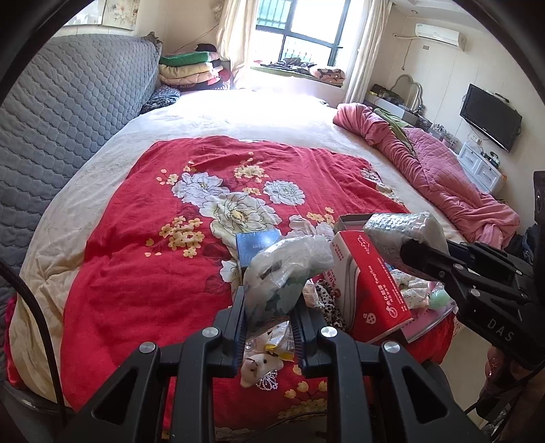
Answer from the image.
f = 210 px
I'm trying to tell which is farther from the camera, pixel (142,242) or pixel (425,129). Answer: Pixel (425,129)
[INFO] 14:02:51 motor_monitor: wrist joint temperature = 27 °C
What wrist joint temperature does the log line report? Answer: The log line reports a wrist joint temperature of 27 °C.
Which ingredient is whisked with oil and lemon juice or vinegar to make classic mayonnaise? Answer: Egg yolk
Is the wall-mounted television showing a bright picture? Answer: No, its screen is dark.
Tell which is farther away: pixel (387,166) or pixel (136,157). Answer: Pixel (387,166)
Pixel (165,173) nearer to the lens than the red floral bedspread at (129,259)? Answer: No
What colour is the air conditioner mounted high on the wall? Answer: The air conditioner is white.
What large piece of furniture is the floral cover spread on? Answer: The floral cover is spread on a bed.
